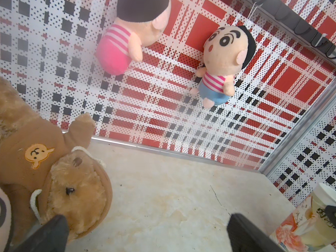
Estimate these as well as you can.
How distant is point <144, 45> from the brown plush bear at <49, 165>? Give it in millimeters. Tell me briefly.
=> My estimate is 270 mm.
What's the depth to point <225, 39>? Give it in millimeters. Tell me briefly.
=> 399 mm.
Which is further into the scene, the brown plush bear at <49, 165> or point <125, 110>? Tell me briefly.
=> point <125, 110>
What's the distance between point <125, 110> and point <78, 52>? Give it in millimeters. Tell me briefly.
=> That's roughly 197 mm.
